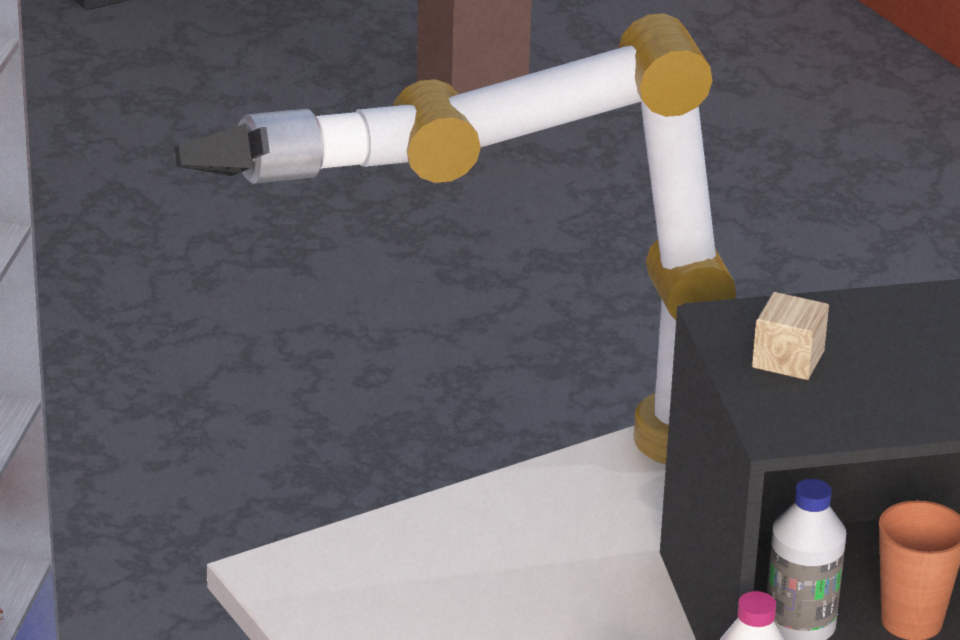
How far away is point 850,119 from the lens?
15.960ft

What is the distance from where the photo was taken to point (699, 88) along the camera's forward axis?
2.687 meters

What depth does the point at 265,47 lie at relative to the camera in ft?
16.459

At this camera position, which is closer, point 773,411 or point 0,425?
point 773,411

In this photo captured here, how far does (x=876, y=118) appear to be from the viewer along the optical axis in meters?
4.869

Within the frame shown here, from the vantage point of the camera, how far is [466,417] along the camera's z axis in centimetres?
414.3

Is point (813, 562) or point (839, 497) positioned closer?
point (813, 562)

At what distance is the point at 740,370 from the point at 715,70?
8.100ft

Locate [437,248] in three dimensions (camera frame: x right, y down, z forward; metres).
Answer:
(-0.062, -0.104, 4.506)

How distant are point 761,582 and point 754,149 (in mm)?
2105

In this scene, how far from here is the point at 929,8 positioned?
503.9 cm

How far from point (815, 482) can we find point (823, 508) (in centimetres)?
2.6

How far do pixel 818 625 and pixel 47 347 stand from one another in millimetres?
1845

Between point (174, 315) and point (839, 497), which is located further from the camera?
point (174, 315)

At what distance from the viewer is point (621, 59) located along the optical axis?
2.691 m

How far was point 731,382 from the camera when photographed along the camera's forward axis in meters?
2.552

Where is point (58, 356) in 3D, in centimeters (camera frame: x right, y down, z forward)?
(-57.7, 5.0, 424.1)
